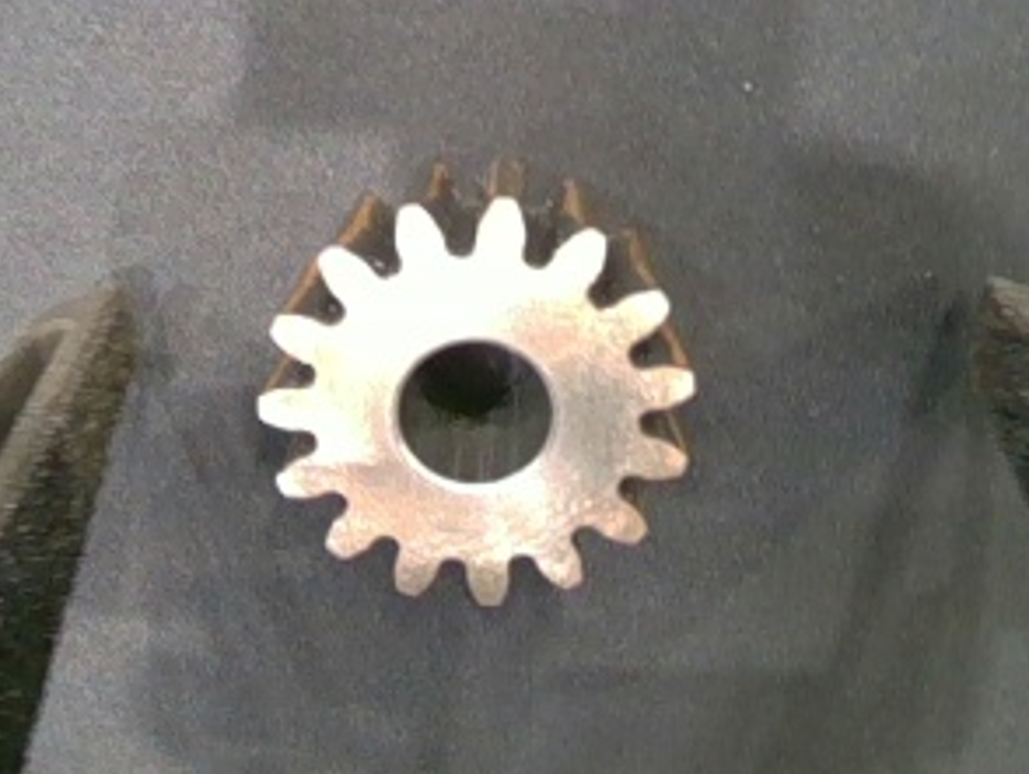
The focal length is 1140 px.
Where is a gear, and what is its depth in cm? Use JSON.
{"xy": [481, 397], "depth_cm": 12.8}
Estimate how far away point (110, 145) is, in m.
0.128
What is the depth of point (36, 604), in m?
0.099
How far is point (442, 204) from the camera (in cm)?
11.5
